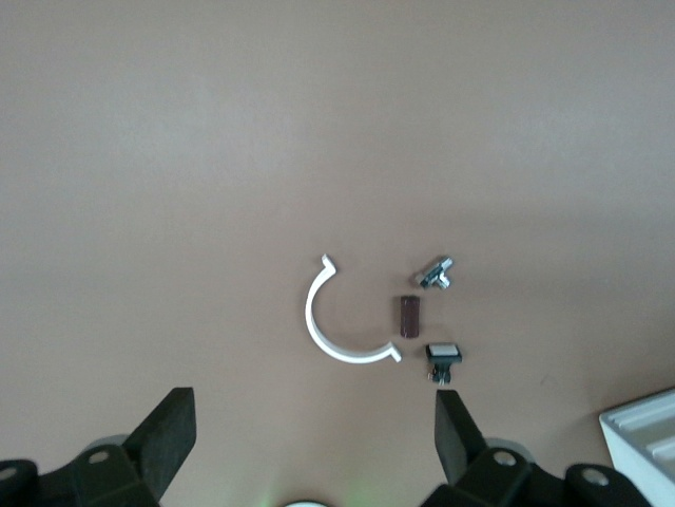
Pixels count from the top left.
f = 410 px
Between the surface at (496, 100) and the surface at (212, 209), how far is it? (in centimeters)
approx 43.8 cm
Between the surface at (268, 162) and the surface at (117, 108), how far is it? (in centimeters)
approx 22.7 cm
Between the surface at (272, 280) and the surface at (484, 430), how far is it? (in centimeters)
approx 43.2 cm
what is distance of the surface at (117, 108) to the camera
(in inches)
That's 22.8 in.
